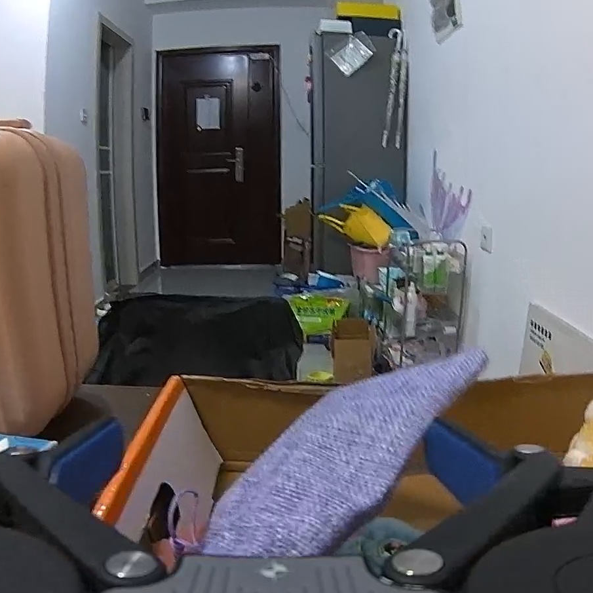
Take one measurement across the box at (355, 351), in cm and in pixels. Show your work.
Physical size ≈ 18.2 cm
Edge pixels: (331, 351), (374, 351)
Size in the image = 374 - 331 = 43 px
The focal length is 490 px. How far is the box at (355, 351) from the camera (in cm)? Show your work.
Distance = focal length × physical size / size in the image = 490 × 18.2 / 43 = 207.4 cm
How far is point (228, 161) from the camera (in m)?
4.420
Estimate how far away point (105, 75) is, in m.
3.300
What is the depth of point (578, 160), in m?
1.011
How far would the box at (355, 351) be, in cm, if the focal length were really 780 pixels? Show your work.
Distance = focal length × physical size / size in the image = 780 × 18.2 / 43 = 330.1 cm
